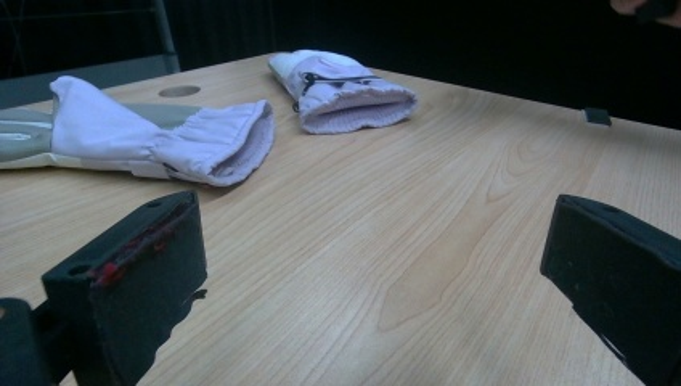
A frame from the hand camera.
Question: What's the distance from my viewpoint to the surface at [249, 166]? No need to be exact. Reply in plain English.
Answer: 257 millimetres from the camera.

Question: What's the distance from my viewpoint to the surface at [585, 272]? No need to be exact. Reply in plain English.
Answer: 78 millimetres from the camera.

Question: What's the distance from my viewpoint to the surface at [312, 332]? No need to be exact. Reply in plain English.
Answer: 150 millimetres from the camera.

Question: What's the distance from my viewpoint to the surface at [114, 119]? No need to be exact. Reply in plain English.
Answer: 260 millimetres from the camera.

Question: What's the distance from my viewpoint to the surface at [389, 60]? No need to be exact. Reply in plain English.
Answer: 624 millimetres from the camera.

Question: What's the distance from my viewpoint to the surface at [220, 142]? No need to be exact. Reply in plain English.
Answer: 242 millimetres from the camera.

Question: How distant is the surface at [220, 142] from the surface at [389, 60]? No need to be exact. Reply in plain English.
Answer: Close to 465 millimetres.

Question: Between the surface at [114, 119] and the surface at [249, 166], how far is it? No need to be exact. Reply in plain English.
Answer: 109 millimetres or so.

